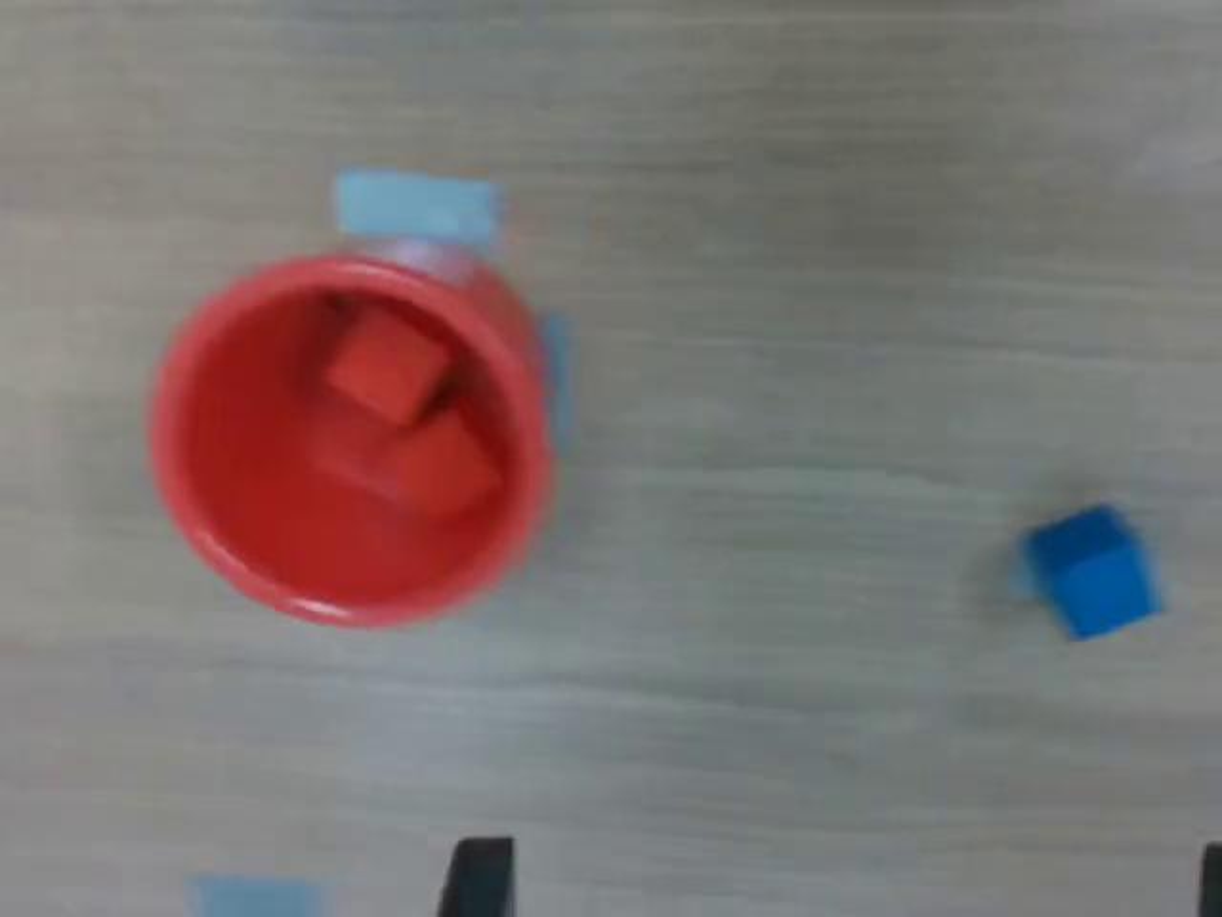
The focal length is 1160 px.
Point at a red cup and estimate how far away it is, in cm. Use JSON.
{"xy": [256, 447], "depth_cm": 31.9}
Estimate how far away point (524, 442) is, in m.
0.272
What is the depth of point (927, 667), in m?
0.374
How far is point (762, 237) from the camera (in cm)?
32.7
